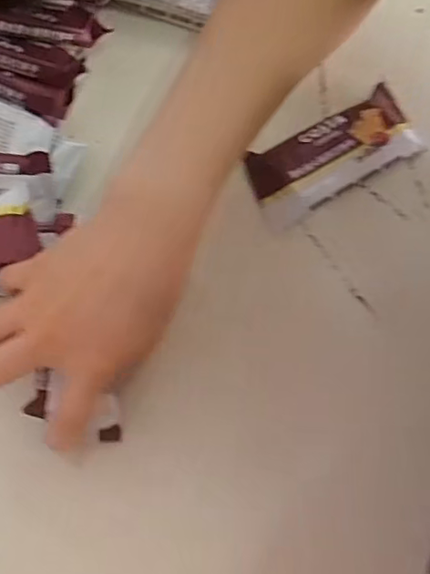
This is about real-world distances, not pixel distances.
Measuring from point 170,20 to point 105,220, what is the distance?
19.7 centimetres

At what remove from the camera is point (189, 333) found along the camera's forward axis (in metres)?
0.36

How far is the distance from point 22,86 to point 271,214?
0.18 m

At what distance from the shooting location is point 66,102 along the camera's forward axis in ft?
1.13

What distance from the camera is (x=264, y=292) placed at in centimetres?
36.3

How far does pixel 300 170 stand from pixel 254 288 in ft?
0.27

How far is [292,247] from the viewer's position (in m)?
0.37

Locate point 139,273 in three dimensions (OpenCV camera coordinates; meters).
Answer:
(-0.037, -0.007, 0.269)

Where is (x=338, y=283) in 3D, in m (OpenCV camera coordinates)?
(0.080, -0.002, 0.363)

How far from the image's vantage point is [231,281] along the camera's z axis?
36.2cm

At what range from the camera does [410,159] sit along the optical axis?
38.0 centimetres

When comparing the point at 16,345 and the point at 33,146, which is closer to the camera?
the point at 16,345

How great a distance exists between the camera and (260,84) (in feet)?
0.95

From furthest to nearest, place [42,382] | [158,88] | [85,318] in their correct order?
[158,88] > [42,382] > [85,318]

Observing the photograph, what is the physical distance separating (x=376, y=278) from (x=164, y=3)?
0.780 ft

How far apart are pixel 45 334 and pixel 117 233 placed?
0.07m

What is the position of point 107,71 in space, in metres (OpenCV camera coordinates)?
(-0.075, -0.152, 0.382)

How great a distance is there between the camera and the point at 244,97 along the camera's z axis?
28.9 cm

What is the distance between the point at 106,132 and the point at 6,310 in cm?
15.2

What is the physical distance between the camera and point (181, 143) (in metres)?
0.29

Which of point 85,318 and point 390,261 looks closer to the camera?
point 85,318

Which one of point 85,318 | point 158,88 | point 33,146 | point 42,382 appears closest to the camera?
point 85,318

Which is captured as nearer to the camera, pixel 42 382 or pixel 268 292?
pixel 42 382
